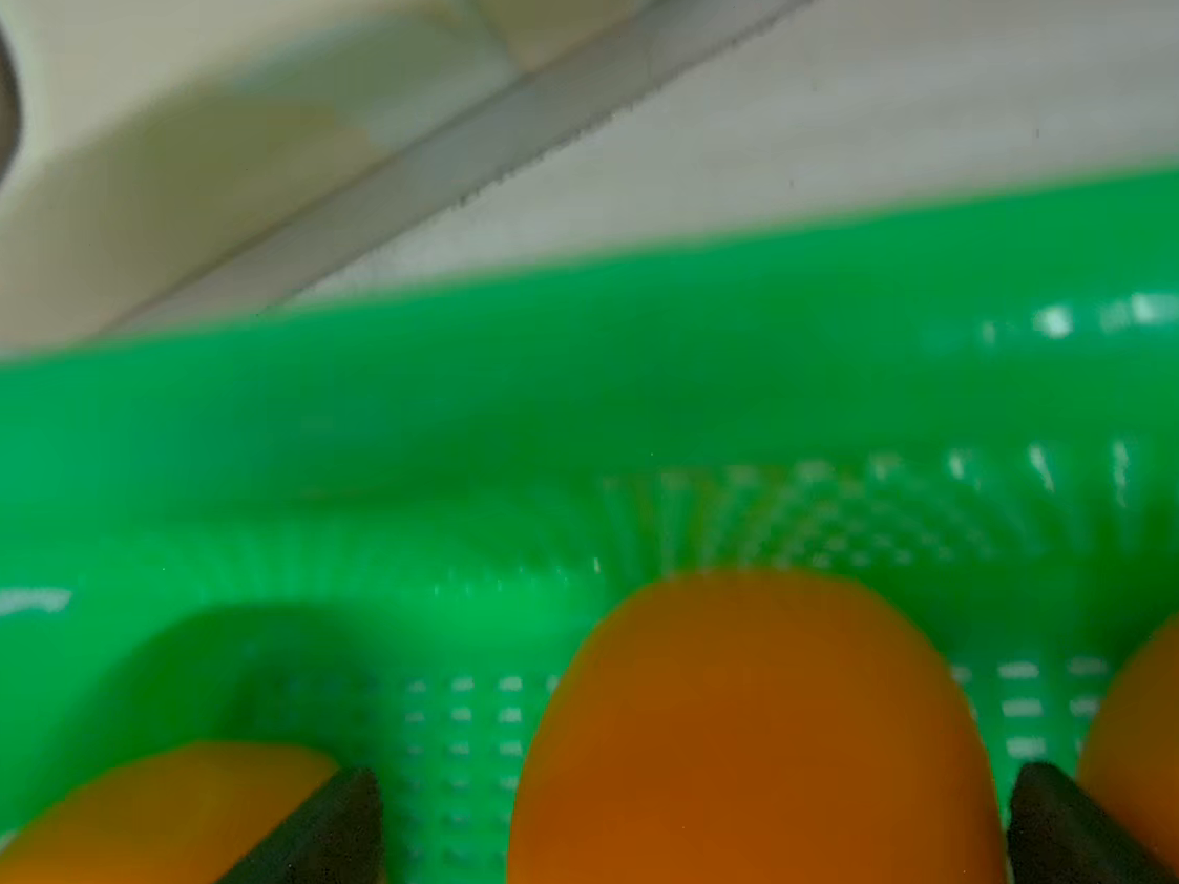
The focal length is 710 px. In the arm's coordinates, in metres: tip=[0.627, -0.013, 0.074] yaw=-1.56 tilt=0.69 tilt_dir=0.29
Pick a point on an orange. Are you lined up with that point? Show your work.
Orange: at (753, 841)
Where the gripper would land if it went straight down: (690, 812)
Offset right in the image ≈ 0.009 m
Offset up in the image ≈ -0.001 m
Image right, in the arm's axes = (cos(yaw), sin(yaw)) = (cos(-1.56), sin(-1.56)) = (0.011, -1.000)
Image up, in the arm's axes = (-sin(yaw), cos(yaw)) = (1.000, 0.011)
Move = offset right × image right + offset up × image up = 0.009 × (0.011, -1.000) + (-0.001) × (1.000, 0.011) = (-0.001, -0.009) m
Target = tip + move = (0.627, -0.013) + (-0.001, -0.009) = (0.626, -0.022) m
Distance to move = √((-0.001)² + (-0.009)²) = 0.009 m
Lined up (within 0.02 m)? 0.009 < 0.02, so yes
